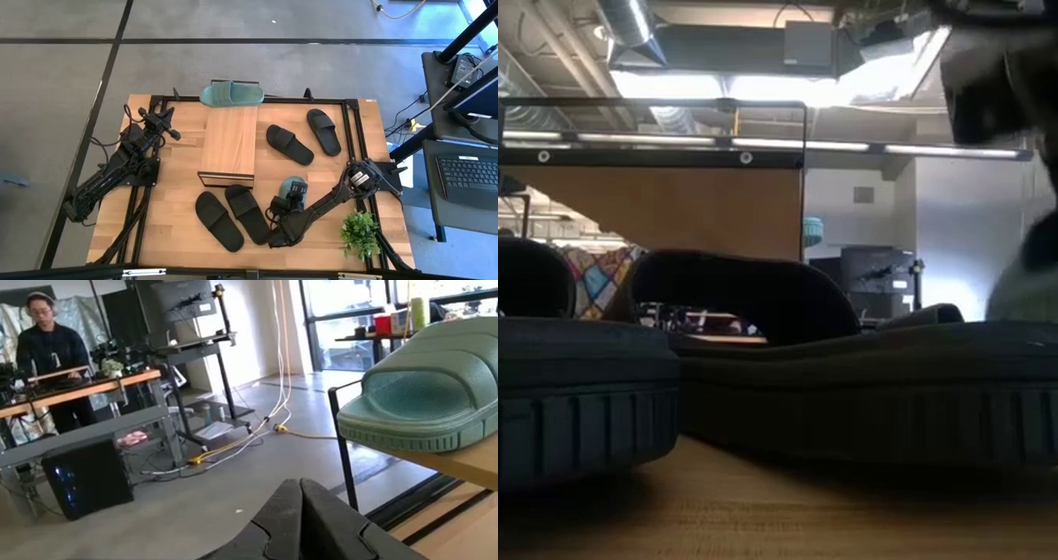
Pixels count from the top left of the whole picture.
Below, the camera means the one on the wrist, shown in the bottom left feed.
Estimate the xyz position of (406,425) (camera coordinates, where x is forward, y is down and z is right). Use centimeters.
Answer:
(19.7, 0.3, 9.2)

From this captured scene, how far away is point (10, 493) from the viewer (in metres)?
2.610

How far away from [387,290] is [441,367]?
3875 millimetres

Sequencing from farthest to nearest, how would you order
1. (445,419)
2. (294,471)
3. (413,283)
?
(413,283) → (294,471) → (445,419)

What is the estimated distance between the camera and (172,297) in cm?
279.8

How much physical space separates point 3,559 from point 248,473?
63.83 inches

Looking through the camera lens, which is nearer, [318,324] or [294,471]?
[294,471]

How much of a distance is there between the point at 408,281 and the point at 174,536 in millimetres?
3194

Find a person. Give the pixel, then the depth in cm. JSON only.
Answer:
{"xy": [44, 344], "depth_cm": 263.0}

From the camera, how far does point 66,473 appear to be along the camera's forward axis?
240.2 centimetres

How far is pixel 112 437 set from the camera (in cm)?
249.5

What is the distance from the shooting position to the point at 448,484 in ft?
1.447

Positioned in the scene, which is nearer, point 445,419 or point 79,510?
point 445,419

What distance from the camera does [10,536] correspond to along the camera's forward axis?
2.439 m

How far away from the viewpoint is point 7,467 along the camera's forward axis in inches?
97.81

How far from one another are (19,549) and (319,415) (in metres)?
2.558

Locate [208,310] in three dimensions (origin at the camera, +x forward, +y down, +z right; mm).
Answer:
(2980, -918, -333)

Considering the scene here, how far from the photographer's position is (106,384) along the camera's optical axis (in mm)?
2491
